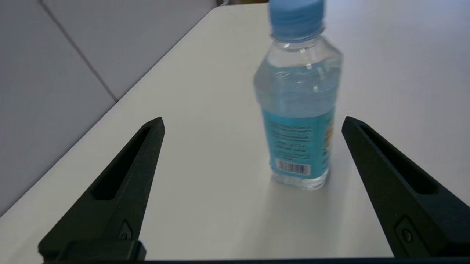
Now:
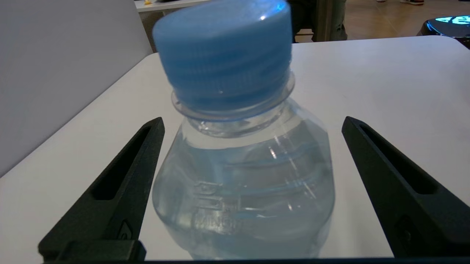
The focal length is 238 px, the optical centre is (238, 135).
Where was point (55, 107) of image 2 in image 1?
[147, 51]
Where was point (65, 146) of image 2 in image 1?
[156, 81]
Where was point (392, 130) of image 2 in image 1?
[420, 79]
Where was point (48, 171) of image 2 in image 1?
[147, 97]
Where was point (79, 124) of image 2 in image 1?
[162, 65]
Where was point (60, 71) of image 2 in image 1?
[150, 22]
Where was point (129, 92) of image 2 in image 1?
[198, 41]
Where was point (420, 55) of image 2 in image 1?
out of view
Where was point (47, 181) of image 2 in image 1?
[148, 103]
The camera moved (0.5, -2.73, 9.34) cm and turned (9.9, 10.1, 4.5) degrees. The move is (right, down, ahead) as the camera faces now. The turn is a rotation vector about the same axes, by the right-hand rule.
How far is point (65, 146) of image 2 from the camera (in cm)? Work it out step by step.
Same point in image 1: (156, 81)
Lens distortion: small
Without the rotation = (156, 81) rotated by (-9.9, -10.1, -4.5) degrees = (105, 129)
Disparity in x = 105 - 65 = 40 px
Pixels from centre = 105 - 238 = -133 px
Depth = (focal length · move right - pixels from centre · move ahead) / disparity = (238 · 0.5 - (-133) · 9.34) / 40 = (119 - (-1242.22)) / 40 = 1361.22 / 40 = 34.0 cm
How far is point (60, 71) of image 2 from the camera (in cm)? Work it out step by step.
Same point in image 1: (150, 22)
Lens distortion: small
Without the rotation = (150, 22) rotated by (-9.9, -10.1, -4.5) degrees = (99, 71)
Disparity in x = 99 - 60 = 39 px
Pixels from centre = 99 - 238 = -139 px
Depth = (focal length · move right - pixels from centre · move ahead) / disparity = (238 · 0.5 - (-139) · 9.34) / 39 = (119 - (-1298.26)) / 39 = 1417.26 / 39 = 36.3 cm
